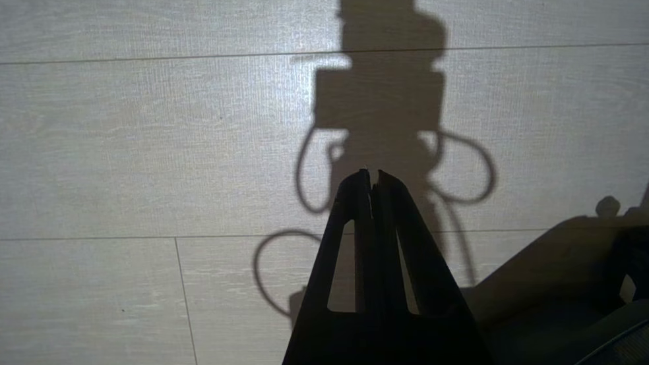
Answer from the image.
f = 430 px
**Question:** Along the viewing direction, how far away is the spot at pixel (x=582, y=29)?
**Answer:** ~41.3 centimetres

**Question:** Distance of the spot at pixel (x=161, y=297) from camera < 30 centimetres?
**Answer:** Nope

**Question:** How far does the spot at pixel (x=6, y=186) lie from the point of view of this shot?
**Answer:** ~49.0 centimetres

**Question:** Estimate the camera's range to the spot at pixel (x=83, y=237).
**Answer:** ~50.4 centimetres

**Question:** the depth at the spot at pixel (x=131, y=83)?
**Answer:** ~44.8 centimetres

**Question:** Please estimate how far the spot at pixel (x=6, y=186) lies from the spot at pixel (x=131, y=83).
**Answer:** ~19.9 centimetres

